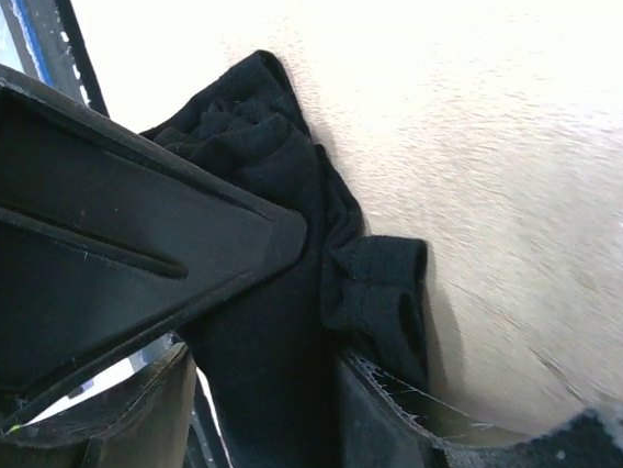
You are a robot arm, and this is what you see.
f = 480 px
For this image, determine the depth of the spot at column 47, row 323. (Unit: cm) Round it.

9 cm

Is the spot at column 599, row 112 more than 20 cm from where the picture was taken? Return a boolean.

false

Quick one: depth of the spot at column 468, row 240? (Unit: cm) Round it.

11 cm

